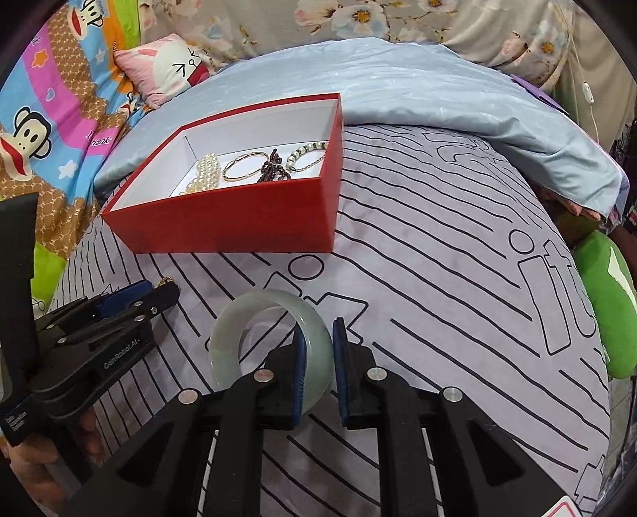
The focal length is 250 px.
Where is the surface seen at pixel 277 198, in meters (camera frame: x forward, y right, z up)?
(0.140, -0.025, 0.041)

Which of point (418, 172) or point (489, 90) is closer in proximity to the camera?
point (418, 172)

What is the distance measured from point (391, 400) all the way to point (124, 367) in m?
0.122

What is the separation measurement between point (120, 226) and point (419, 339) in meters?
0.272

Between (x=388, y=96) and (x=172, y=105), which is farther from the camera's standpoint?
(x=172, y=105)

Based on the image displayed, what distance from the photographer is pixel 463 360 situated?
0.121m

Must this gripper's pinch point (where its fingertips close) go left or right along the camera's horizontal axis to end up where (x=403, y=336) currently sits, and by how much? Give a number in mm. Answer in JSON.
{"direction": "right", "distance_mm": 49}

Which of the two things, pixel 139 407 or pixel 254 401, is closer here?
pixel 254 401

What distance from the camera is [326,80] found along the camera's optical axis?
380 millimetres

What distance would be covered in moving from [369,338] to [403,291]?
3.9cm

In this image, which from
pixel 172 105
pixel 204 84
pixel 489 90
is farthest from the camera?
pixel 204 84

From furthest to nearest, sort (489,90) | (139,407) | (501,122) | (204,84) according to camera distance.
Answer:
(204,84), (489,90), (501,122), (139,407)

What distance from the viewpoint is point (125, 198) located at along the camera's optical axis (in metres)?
0.201

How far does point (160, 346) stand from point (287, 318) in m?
0.108

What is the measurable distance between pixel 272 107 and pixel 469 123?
0.270 metres

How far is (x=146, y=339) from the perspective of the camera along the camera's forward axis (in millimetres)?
103

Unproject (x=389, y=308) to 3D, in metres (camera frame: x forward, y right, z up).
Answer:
(0.149, 0.044, -0.026)

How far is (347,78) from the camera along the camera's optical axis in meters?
0.377

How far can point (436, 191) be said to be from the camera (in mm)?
199

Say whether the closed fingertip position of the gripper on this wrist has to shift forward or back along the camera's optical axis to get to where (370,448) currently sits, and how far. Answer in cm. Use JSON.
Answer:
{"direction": "back", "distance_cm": 2.4}

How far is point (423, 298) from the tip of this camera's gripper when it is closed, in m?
0.070

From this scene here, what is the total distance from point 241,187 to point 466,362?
0.169 meters

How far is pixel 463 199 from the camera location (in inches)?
7.44

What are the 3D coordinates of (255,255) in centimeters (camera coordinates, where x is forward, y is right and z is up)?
(19.0, -5.1, 1.0)

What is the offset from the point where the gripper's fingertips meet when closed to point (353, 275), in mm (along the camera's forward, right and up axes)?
(37, 22, 31)

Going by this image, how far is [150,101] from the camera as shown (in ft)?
1.912

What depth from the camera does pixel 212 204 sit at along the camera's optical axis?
14.8 centimetres
